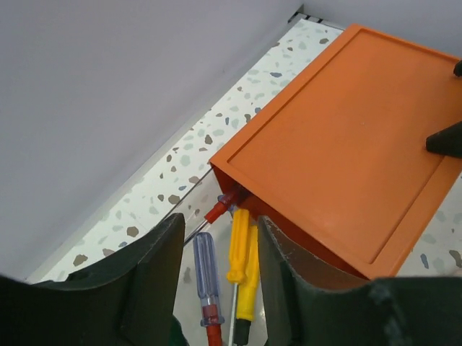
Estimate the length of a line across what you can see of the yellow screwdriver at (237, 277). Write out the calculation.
Real span: about 1.7 cm
Opposite edges: (226, 276), (245, 278)
Span in pixels = sqrt((245 - 226)^2 + (278 - 276)^2) = 19 px
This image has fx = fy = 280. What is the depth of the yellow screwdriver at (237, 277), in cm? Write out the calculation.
Distance from the camera = focal length * real span / span in pixels = 280 * 1.7 / 19 = 25.1 cm
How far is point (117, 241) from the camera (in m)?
0.380
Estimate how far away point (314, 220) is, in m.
0.208
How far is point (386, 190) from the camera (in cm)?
21.1
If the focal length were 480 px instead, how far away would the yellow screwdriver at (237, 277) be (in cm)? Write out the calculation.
Distance from the camera = focal length * real span / span in pixels = 480 * 1.7 / 19 = 42.9 cm
